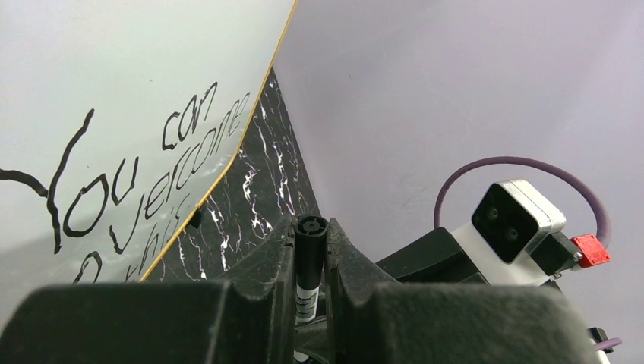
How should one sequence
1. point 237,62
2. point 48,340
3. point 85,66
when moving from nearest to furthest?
point 48,340, point 85,66, point 237,62

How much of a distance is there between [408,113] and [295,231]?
0.608 m

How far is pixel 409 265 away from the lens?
205mm

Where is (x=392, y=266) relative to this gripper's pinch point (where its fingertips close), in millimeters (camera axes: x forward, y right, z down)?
(56, 50, 33)

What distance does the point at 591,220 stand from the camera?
56.5 centimetres

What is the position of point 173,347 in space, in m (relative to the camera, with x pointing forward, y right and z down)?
(0.029, -0.013, 0.015)

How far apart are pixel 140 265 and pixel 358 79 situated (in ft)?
1.897

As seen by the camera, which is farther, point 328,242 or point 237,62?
point 237,62

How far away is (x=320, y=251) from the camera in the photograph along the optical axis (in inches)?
4.74

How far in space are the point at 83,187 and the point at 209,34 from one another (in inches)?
3.77

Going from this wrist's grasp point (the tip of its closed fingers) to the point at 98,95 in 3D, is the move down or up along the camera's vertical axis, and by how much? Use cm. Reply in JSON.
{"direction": "up", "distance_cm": 4.7}

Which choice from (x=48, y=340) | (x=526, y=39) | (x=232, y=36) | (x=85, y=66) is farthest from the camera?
(x=526, y=39)

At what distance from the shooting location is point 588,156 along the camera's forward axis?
0.564 meters

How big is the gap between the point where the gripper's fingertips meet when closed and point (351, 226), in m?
0.601

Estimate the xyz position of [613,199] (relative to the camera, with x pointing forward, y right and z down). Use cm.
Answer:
(55.6, 51.0, 2.4)

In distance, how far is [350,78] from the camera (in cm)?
70.7

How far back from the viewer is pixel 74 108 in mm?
98

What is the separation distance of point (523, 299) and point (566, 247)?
20.0cm

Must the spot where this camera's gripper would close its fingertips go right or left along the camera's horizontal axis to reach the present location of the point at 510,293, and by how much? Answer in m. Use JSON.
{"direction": "right", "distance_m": 0.022}

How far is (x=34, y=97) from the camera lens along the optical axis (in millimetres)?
82

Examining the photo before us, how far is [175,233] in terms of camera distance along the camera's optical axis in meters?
0.321

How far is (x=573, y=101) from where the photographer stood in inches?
22.25

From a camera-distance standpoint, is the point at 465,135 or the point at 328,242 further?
the point at 465,135

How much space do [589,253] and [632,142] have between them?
1.693 ft

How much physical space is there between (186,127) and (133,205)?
0.186 ft

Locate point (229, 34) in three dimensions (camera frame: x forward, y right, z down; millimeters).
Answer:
(195, -52, -90)
